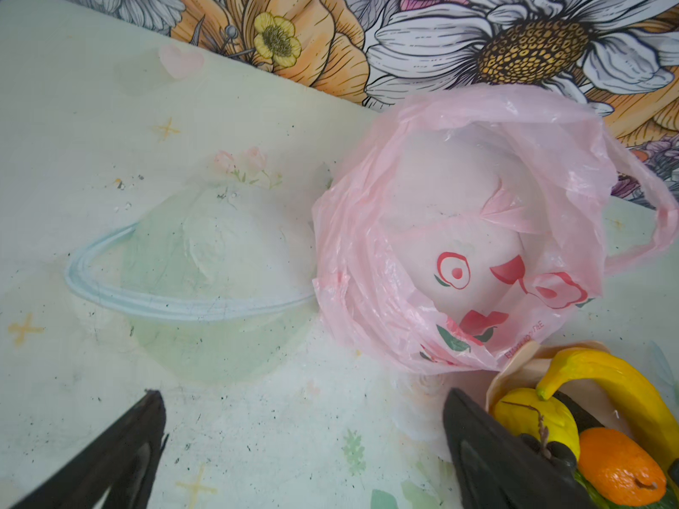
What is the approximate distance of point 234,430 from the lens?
246mm

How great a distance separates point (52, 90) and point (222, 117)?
171 mm

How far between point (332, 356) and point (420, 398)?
105 millimetres

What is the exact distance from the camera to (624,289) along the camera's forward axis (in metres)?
0.490

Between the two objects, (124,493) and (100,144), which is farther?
(100,144)

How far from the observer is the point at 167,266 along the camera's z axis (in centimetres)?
26.0

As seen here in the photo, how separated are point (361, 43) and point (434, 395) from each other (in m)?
0.380

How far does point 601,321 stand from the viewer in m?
0.452

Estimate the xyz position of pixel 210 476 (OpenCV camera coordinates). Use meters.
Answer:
(-0.108, 0.173, 0.231)

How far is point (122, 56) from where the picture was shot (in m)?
0.297

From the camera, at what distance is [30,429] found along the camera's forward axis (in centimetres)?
19.5

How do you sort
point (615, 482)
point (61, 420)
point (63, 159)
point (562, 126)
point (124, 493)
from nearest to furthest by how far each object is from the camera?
point (124, 493)
point (61, 420)
point (63, 159)
point (615, 482)
point (562, 126)

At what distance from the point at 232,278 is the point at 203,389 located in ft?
0.316

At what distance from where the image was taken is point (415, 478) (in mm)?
295

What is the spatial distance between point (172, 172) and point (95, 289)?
129mm

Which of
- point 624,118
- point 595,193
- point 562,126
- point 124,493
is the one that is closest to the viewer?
point 124,493

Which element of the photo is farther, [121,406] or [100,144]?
[100,144]

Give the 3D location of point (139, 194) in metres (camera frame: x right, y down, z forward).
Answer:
(-0.204, -0.057, 0.266)

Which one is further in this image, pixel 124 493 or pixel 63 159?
pixel 63 159

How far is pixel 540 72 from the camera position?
363 mm

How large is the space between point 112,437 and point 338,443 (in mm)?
252

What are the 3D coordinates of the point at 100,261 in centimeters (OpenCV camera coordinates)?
(-22.0, 0.7, 23.9)

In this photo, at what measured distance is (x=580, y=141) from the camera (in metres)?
0.329
